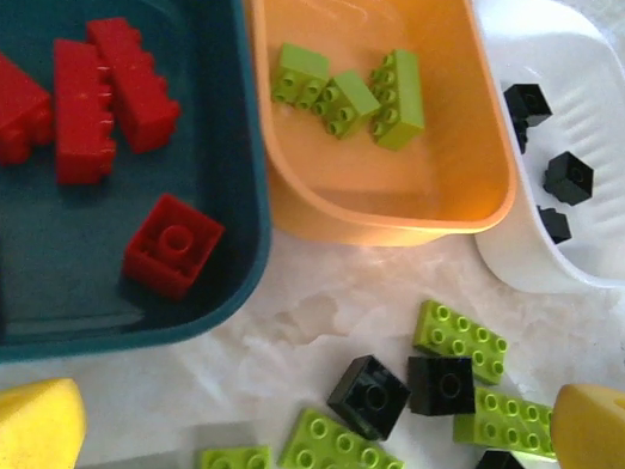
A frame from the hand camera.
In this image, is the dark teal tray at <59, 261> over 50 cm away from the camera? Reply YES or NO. NO
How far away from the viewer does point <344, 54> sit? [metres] The camera is 0.352 m from point <344, 54>.
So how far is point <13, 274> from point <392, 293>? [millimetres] Around 207 mm.
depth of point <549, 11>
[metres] Depth: 0.389 m.
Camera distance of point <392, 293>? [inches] Depth: 11.8 in.
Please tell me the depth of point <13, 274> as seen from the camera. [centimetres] Estimated at 21.5 cm.
